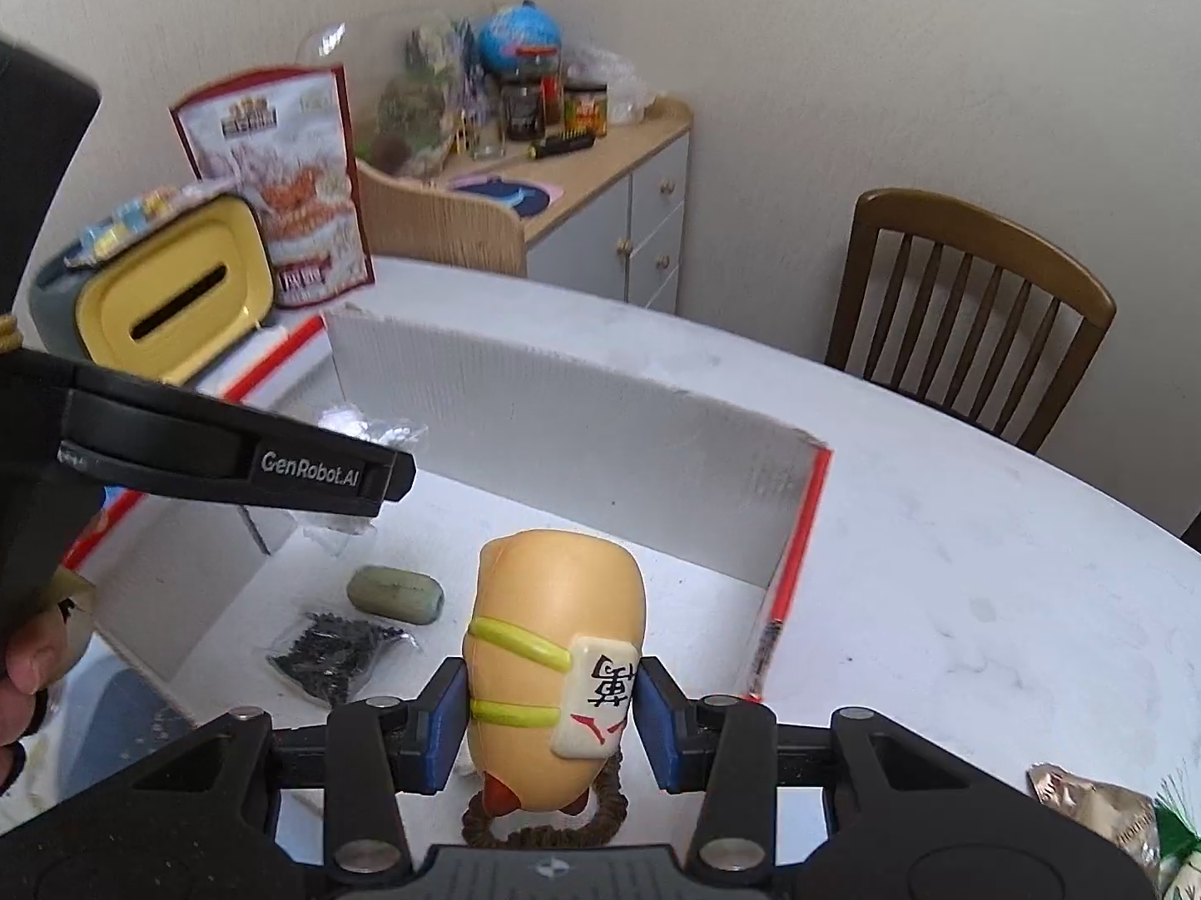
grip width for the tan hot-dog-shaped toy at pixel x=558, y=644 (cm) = 3.7
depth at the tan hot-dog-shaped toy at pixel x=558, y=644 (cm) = 12.9
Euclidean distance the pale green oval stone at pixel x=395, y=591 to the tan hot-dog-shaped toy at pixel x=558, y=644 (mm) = 198
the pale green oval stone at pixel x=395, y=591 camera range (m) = 0.309
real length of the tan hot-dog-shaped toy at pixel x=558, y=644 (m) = 0.063
